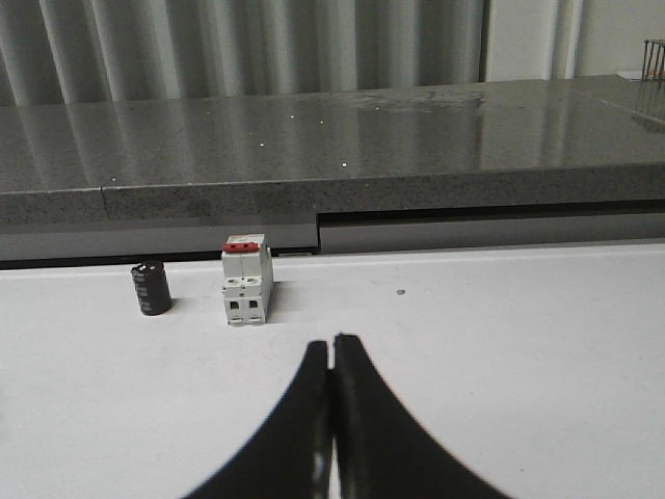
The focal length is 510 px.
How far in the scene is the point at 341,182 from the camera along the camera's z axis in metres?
0.550

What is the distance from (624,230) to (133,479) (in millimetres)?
556

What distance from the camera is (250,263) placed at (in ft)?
1.533

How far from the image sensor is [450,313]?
0.476m

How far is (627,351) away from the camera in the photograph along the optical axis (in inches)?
16.22

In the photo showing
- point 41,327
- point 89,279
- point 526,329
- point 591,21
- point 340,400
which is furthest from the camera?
point 591,21

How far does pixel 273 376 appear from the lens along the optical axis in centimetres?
40.8

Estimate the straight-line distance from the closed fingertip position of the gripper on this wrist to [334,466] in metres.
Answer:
0.166

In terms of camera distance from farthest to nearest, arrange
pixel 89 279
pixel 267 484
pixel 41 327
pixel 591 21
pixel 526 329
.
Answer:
1. pixel 591 21
2. pixel 89 279
3. pixel 41 327
4. pixel 526 329
5. pixel 267 484

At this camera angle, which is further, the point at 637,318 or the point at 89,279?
the point at 89,279

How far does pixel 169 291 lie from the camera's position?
1.784 feet

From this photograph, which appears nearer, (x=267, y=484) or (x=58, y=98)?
(x=267, y=484)

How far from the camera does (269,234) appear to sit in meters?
0.603

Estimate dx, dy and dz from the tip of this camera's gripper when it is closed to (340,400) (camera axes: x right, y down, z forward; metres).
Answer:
(-0.001, -0.003, -0.027)

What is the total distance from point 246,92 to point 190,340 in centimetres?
70.6

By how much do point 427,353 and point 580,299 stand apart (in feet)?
0.558

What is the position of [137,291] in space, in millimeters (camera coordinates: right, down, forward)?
(-184, 52, 494)

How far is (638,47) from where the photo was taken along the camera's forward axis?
104.8 cm

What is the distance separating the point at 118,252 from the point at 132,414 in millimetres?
289

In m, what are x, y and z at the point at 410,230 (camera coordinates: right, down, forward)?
(0.095, -0.008, 0.596)

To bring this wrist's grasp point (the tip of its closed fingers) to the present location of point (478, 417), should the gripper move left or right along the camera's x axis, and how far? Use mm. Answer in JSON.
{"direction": "right", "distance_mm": 100}

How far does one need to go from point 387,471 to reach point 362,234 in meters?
0.536

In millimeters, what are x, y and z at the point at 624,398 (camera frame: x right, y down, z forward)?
(209, 114, 365)

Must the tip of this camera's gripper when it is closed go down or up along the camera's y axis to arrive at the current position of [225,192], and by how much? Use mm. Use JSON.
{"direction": "up", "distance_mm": 81}

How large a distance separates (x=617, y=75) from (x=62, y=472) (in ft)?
3.787

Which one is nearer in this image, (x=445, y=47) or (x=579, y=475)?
(x=579, y=475)

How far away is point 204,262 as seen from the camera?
60.0 cm
